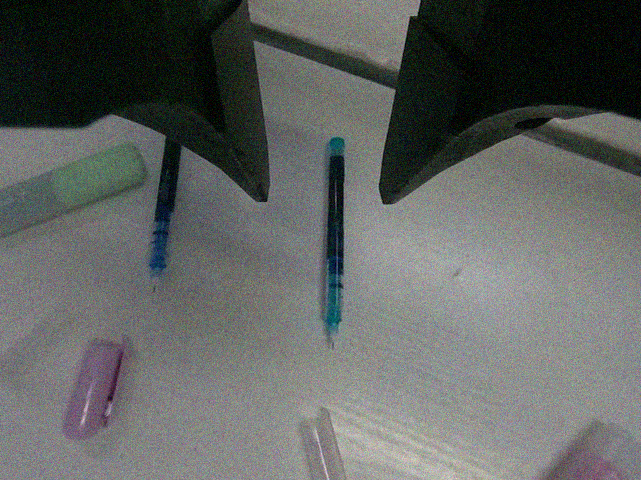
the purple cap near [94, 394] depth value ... 17.2cm
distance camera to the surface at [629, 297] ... 22.4cm
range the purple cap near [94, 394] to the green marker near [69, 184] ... 10.9cm
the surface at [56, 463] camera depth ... 17.7cm
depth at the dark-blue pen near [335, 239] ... 21.8cm
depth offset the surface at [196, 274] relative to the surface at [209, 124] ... 13.5cm
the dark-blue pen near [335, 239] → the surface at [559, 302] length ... 13.2cm
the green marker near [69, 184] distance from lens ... 20.7cm
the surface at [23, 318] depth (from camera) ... 19.6cm
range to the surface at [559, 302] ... 22.0cm
